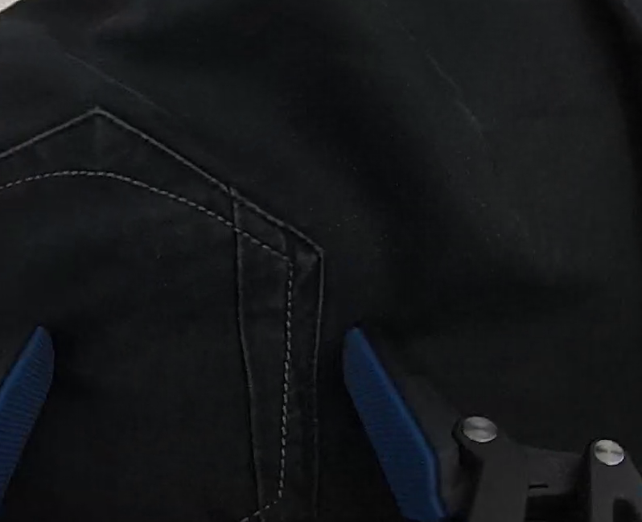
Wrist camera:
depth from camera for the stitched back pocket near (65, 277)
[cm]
I'd estimate 11.9 cm.

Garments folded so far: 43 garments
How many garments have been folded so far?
A total of 43 garments have been folded so far.

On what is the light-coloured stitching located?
On the dark fabric

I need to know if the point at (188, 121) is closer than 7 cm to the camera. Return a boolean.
false

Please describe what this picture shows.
The picture shows a close view of dark fabric with a pocket-like panel outlined in pale stitching, with the blue-tipped fingers of a gripper visible at the lower edge.

